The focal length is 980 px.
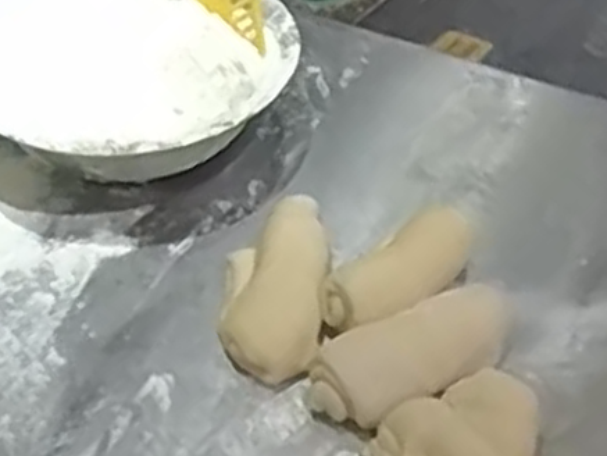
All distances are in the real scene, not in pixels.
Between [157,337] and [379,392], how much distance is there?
0.508 feet

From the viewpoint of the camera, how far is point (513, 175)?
31.98 inches

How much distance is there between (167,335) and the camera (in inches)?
26.27

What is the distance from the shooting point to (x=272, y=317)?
661 mm

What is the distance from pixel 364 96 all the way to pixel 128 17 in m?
0.22

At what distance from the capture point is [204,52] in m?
0.77

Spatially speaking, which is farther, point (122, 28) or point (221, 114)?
point (122, 28)

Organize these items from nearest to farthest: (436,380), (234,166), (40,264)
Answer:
(436,380), (40,264), (234,166)

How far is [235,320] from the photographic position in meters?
0.66

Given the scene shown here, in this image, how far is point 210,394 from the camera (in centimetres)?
63.7

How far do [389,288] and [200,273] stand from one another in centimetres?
13.8

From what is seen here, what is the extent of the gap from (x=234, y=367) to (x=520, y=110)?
36.9cm

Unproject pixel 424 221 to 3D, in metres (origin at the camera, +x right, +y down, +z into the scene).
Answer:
(0.086, -0.005, 0.719)

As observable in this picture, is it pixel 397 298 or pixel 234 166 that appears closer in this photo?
pixel 397 298

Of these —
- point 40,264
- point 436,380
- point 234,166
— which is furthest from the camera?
point 234,166

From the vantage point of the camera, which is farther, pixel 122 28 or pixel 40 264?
pixel 122 28

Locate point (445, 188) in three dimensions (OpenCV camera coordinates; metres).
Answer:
(0.112, -0.033, 0.800)

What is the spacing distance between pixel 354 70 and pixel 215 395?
38.0 centimetres

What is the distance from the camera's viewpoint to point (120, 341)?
66.6 cm

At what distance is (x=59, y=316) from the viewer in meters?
0.68

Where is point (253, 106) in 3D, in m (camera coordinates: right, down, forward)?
(-0.038, -0.091, 0.726)

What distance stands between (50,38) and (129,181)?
0.17m

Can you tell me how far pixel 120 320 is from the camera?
0.68 m
